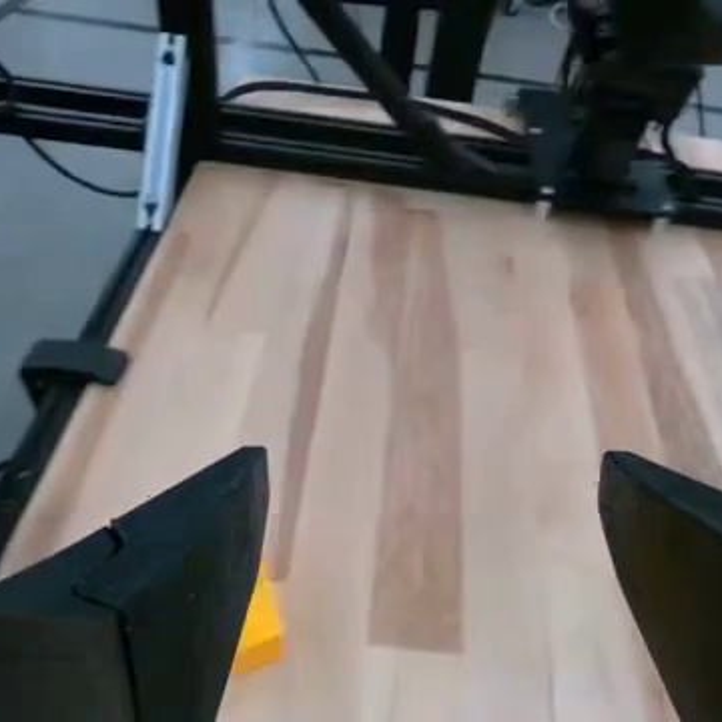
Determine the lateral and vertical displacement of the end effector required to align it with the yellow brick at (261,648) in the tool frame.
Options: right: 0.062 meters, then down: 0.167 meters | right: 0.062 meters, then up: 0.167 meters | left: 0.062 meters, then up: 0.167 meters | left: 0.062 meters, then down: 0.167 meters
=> left: 0.062 meters, then down: 0.167 meters
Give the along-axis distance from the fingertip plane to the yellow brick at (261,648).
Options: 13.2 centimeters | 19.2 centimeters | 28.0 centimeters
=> 13.2 centimeters
